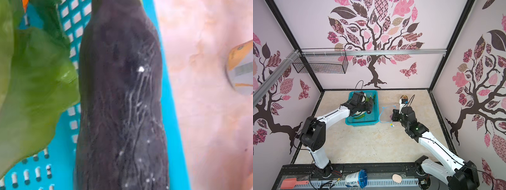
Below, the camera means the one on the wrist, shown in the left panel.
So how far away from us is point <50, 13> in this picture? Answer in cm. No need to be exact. 20 cm
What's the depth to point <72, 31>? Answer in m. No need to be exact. 0.20 m
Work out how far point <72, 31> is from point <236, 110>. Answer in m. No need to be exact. 0.26 m
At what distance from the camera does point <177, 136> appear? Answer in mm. 149 mm
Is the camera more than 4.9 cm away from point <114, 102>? yes
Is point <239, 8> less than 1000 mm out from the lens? yes
